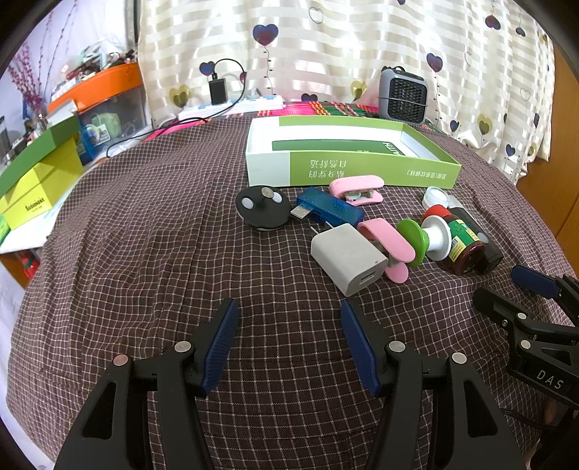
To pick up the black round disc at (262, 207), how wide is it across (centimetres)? Around 4.2 cm.
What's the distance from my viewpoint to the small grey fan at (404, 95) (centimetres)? Around 34.7 cm.
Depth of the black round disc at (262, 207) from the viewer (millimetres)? Around 164 mm.
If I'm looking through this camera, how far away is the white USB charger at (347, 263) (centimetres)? Around 12.2 cm.
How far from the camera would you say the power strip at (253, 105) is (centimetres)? Around 43.8 cm.
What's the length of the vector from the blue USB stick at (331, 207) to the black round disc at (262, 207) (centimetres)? Around 5.2 cm.
